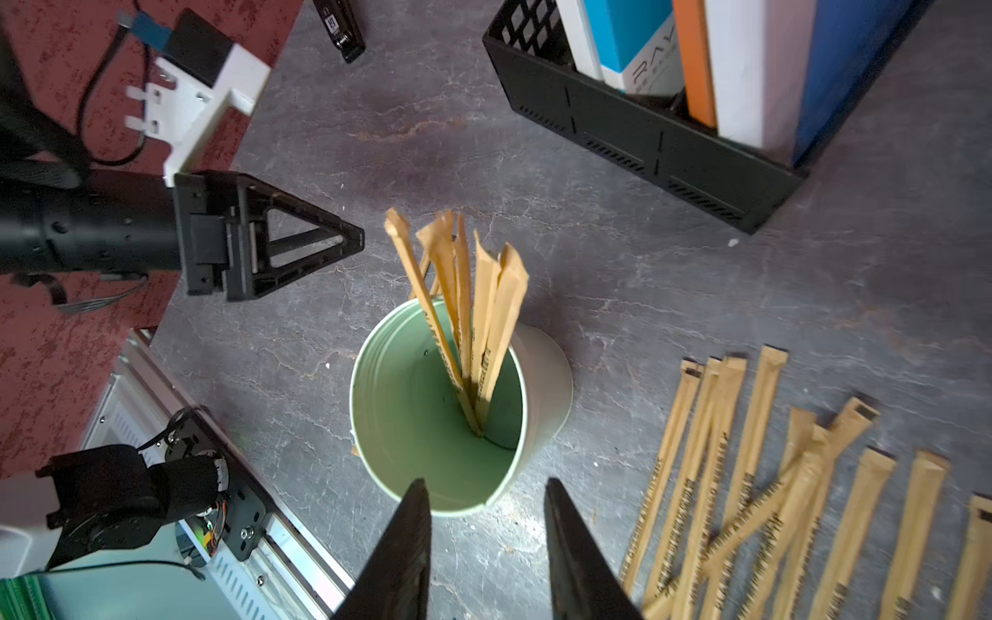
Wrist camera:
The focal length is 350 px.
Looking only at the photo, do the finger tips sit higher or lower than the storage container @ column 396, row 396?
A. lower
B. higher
A
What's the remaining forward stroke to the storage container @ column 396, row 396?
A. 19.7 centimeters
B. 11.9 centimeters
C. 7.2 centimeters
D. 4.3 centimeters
B
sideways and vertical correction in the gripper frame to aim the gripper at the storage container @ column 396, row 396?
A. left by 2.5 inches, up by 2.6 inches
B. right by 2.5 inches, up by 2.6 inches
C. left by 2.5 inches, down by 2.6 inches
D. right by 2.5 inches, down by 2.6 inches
C
